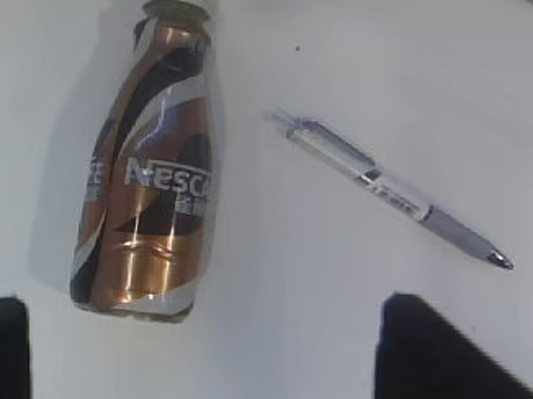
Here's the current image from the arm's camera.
Which way should I jog the tool to line it up with the coffee bottle @ 152,170, left or right?
Answer:
left
How far is it, along the gripper's heading, from the fingertips to the coffee bottle @ 152,170? Measure in cm.
Answer:
approx. 22.1 centimeters
